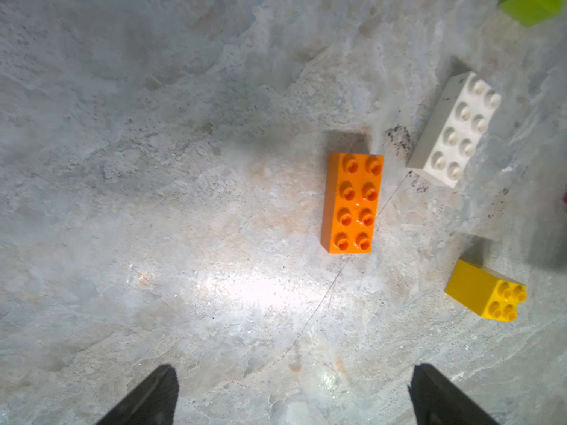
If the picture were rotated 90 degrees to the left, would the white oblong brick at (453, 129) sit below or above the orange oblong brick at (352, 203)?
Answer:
Above.
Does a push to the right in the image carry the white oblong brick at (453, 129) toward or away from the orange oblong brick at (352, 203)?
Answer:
Away from.
